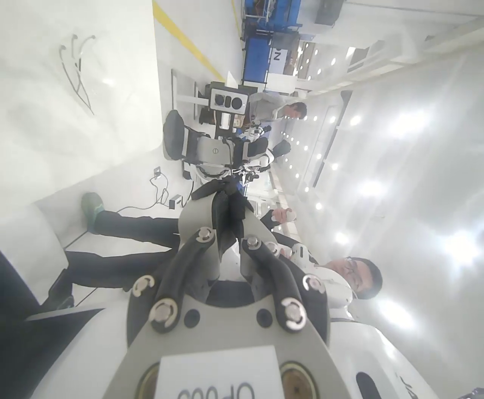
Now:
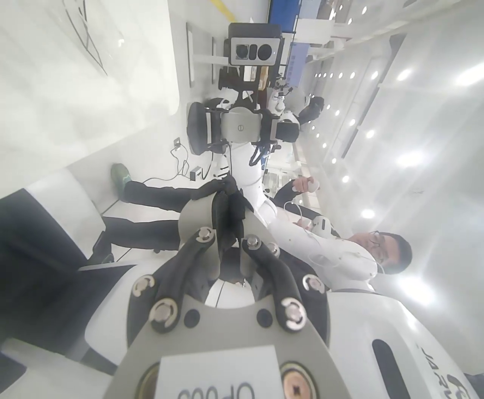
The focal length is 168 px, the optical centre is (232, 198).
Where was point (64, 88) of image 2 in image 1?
[49, 127]
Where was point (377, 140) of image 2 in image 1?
[341, 172]
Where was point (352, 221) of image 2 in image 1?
[328, 246]
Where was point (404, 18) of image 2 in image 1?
[349, 80]
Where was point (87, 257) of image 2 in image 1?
[41, 302]
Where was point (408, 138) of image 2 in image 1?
[365, 171]
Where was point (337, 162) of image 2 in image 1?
[310, 190]
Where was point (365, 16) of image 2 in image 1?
[320, 76]
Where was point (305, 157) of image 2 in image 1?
[281, 186]
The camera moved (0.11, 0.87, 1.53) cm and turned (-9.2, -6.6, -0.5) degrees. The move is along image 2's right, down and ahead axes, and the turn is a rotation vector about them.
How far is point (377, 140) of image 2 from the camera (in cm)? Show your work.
In image 1: (341, 172)
Lens distortion: small
Without the rotation = (341, 172) rotated by (9.2, 6.6, 0.5) degrees = (377, 141)
Shift in y = 141 - 140 = 1 px, too small to triangulate
Depth by eye: about 432.5 cm
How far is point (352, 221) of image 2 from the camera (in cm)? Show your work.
In image 1: (328, 246)
Lens distortion: small
Without the rotation = (328, 246) rotated by (9.2, 6.6, 0.5) degrees = (351, 221)
Shift in x = 351 - 352 = -1 px, too small to triangulate
Depth by eye: about 468.6 cm
